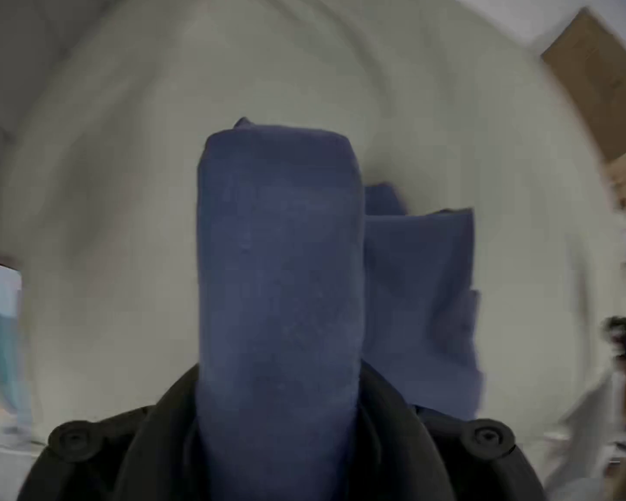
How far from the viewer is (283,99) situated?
20.1 centimetres

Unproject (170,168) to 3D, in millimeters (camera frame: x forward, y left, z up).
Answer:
(177, 119, 69)

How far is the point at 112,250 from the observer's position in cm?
15.8

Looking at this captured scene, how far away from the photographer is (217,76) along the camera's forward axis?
201 mm

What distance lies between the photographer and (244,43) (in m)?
0.216

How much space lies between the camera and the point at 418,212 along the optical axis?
0.191 metres

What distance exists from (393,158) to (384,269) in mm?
98

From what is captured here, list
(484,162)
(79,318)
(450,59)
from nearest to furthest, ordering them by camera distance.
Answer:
1. (79,318)
2. (484,162)
3. (450,59)

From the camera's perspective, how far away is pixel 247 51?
213 millimetres

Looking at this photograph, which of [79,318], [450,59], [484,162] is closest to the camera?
[79,318]

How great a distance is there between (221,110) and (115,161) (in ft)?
0.373

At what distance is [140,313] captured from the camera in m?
0.154

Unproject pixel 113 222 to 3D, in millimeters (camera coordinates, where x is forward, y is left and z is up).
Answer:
(162, 169, 23)

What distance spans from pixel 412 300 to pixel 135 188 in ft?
0.811

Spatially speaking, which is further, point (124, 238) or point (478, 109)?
point (478, 109)

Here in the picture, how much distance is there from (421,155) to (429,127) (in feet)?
0.142

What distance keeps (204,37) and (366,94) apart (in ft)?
0.729

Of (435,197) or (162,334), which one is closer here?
(162,334)

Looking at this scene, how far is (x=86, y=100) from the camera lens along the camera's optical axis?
181mm

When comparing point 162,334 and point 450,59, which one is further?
point 450,59

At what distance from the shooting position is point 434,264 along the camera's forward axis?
18.3 cm

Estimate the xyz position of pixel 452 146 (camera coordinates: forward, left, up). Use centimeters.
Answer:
(21.4, -14.5, 10.3)

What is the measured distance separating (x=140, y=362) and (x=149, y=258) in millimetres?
84
